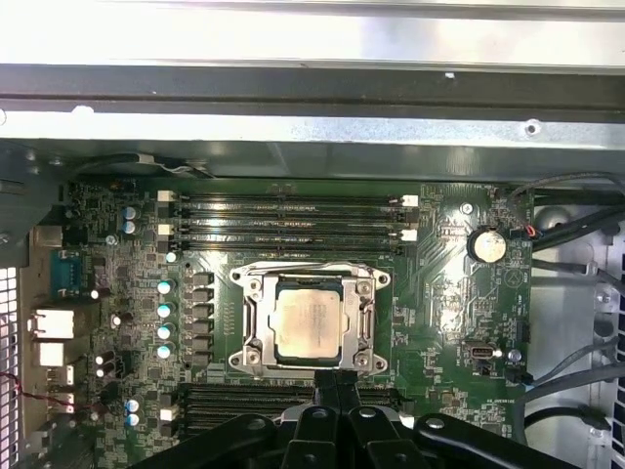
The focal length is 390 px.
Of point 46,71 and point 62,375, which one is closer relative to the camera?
point 46,71

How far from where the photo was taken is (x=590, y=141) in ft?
0.324

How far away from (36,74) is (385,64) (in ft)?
0.295

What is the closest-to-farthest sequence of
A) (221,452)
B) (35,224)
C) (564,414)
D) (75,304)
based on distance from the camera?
(221,452) → (35,224) → (75,304) → (564,414)

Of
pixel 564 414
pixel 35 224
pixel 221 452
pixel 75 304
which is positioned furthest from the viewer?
pixel 564 414

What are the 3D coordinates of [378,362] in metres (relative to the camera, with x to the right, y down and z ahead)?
(0.044, 0.080, 0.252)

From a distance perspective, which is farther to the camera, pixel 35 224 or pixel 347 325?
pixel 347 325

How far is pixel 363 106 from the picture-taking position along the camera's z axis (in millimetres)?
98

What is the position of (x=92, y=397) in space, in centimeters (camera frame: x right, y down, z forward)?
(-14.3, 10.4, 25.2)

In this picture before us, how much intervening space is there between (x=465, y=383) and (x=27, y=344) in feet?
0.882

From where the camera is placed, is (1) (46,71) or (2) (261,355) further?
(2) (261,355)

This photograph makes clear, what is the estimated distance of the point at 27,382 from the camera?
0.222 meters

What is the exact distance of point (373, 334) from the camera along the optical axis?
24.7 cm

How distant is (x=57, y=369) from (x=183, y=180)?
0.141 m

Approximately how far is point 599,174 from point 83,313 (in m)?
0.304

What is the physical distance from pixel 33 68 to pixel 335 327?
196 mm

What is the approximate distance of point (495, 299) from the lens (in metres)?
0.249

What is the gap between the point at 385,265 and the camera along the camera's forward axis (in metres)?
0.249

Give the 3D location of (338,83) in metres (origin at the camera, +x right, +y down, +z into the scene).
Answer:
(0.007, -0.039, 0.098)

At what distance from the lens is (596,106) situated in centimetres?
9.8

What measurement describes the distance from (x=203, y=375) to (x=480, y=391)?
18.2cm

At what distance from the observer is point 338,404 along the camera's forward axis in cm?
12.9

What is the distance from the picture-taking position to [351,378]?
147 millimetres
